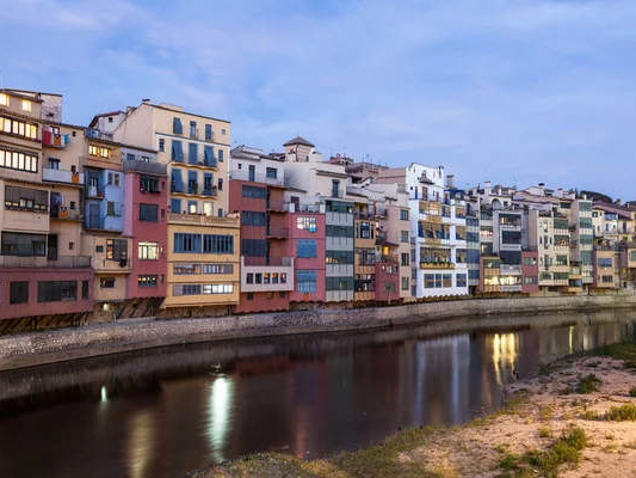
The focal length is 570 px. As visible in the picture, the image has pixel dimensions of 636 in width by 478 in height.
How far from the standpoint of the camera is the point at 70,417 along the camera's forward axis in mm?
27619

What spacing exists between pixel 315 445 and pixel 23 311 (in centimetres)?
2295

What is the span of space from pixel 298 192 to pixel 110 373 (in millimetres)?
30499

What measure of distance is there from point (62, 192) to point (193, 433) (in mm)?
24629

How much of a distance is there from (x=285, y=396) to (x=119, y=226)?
21529 millimetres

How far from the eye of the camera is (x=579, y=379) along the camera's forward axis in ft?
116

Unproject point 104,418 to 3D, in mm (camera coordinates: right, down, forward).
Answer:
(-10481, 8813, 27582)

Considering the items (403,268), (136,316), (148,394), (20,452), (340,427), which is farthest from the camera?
(403,268)

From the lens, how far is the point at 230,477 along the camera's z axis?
1816 centimetres

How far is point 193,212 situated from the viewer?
51490 millimetres

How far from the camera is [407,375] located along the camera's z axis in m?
39.0

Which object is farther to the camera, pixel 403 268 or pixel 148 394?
pixel 403 268

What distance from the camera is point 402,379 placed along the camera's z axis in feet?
124

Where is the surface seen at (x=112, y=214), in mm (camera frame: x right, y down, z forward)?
(-16523, -1969, 45269)

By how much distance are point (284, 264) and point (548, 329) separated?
32.2 m

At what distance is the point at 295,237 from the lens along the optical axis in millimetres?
58211

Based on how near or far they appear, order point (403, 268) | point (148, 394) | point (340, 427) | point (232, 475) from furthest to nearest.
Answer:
point (403, 268), point (148, 394), point (340, 427), point (232, 475)

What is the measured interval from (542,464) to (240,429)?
1316 cm

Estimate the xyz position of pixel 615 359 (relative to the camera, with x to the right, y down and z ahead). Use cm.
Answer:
(2191, 885, 4239)

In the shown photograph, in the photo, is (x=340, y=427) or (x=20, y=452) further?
(x=340, y=427)

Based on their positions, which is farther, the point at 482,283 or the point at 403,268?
the point at 482,283

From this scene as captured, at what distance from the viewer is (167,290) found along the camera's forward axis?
4758 cm

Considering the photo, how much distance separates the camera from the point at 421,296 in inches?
2784
